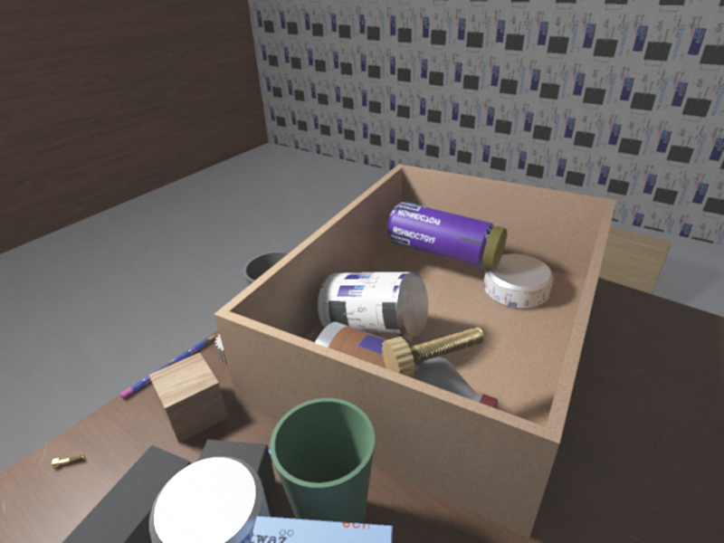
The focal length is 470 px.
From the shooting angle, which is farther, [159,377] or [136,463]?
[159,377]

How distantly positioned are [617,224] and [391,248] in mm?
2318

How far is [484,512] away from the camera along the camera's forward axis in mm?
387

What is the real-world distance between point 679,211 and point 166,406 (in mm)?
2729

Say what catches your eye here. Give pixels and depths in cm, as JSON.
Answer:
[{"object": "block", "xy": [189, 396], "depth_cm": 44.3}, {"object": "bolt", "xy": [418, 354], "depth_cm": 42.0}, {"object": "can", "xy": [519, 281], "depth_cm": 59.8}]

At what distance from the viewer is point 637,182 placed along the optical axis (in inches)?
97.69

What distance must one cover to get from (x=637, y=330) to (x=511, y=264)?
166 millimetres

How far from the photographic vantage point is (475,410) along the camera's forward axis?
333 mm

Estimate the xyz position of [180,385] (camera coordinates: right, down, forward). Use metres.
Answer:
(-0.173, 0.109, 0.453)

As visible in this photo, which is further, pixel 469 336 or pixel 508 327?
pixel 508 327

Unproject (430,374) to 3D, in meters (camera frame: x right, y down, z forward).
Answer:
(0.062, 0.093, 0.431)

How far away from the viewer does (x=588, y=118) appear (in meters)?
2.469

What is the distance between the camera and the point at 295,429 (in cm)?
35.6

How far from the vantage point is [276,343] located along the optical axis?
40.8 cm

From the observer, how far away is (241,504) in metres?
0.280

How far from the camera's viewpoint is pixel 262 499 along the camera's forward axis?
0.939ft

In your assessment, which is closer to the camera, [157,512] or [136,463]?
[157,512]

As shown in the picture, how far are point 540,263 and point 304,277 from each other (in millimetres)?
317
